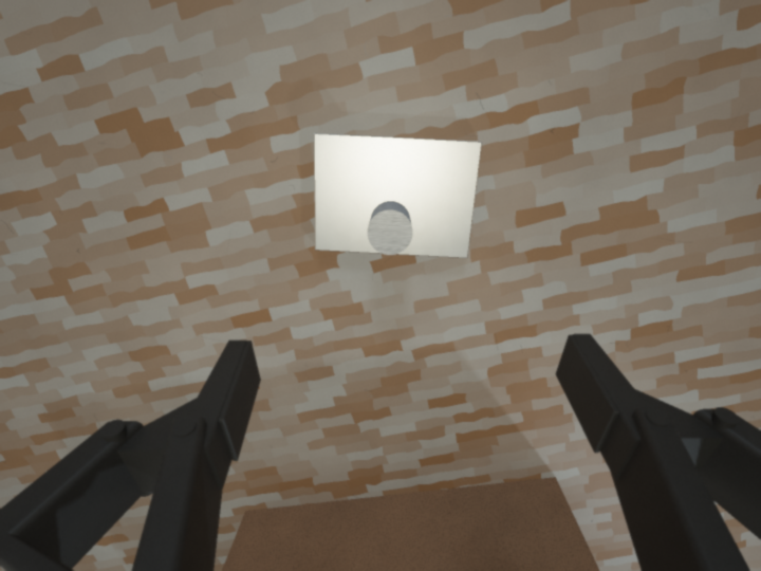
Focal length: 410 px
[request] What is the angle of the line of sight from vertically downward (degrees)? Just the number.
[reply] 20
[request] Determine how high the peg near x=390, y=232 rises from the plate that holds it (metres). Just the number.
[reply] 0.03
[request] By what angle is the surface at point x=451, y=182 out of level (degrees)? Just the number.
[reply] 0
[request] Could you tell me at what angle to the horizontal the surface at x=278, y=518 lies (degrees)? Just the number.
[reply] 90
